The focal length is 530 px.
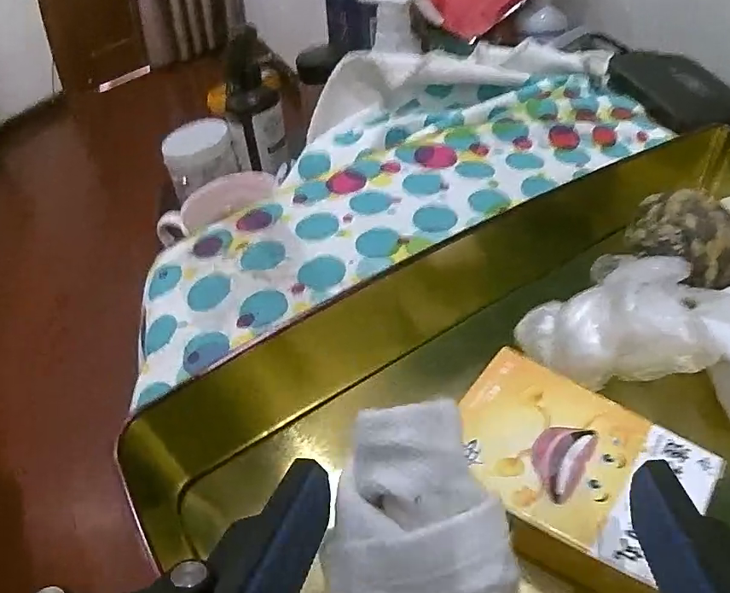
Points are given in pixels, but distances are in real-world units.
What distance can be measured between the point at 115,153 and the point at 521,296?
6.194ft

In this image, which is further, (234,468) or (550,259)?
(550,259)

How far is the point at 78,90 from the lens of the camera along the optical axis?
7.384 feet

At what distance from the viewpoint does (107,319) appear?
1.151m

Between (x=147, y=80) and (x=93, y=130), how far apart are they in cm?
43.3

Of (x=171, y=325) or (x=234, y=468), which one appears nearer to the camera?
(x=234, y=468)

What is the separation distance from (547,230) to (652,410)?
0.091 m

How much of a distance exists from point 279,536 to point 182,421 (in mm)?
109

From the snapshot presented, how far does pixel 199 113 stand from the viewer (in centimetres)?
181.0

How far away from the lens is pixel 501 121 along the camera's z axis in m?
0.322

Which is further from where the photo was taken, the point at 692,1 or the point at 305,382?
the point at 692,1

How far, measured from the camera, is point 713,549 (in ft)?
0.211

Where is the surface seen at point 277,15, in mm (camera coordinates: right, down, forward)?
(-243, -673, 1136)

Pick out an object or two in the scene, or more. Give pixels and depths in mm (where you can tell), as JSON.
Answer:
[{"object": "yellow box", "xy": [584, 461]}, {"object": "camouflage sock ball", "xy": [691, 230]}, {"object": "rolled grey sock", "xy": [418, 537]}, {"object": "spray bottle", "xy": [396, 0]}, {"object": "gold-lined tin", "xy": [396, 299], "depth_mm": 200}]

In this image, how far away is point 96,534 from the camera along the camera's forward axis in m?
0.787

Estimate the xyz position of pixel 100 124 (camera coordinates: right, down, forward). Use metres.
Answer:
(-1.171, -0.730, 1.972)

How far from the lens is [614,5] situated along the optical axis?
38.3 cm

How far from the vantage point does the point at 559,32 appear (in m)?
0.451
